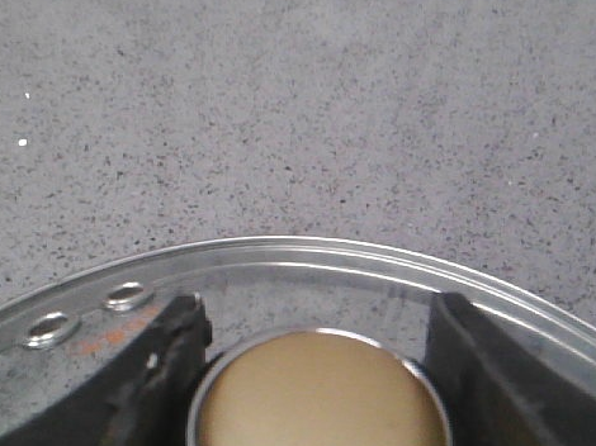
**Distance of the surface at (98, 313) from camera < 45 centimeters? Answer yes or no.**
yes

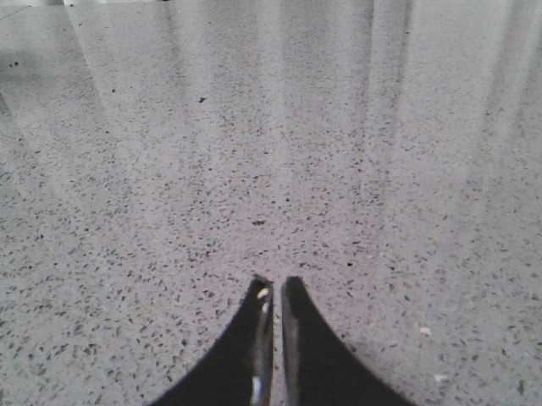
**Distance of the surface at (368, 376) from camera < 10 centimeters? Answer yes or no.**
yes

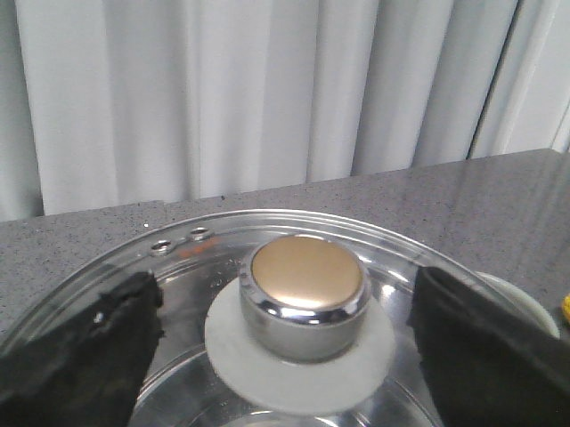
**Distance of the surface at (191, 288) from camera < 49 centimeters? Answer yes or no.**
yes

